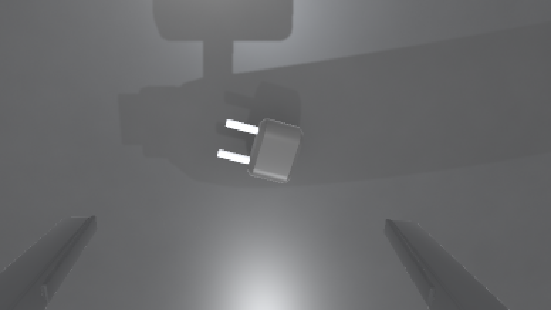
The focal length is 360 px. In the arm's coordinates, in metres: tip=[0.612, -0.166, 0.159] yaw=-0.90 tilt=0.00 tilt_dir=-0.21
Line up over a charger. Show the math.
Charger: pixel (269, 150)
Going straight down, the gripper lands at: (243, 108)
Error right in the image ≈ 0.014 m
Error up in the image ≈ -0.018 m
Image right, in the arm's axes = (cos(yaw), sin(yaw)) = (cos(-0.90), sin(-0.90)) = (0.622, -0.783)
Image up, in the arm's axes = (-sin(yaw), cos(yaw)) = (0.783, 0.622)
Move = error right * image right + error up * image up = 0.014 * (0.622, -0.783) + (-0.018) * (0.783, 0.622) = (-0.005, -0.022) m
New position = tip + move = (0.612, -0.166) + (-0.005, -0.022) = (0.607, -0.188) m
Length of the move = sqrt((-0.005)^2 + (-0.022)^2) = 0.023 m
Lined up already (within 0.02 m)? 0.023 >= 0.02, so no
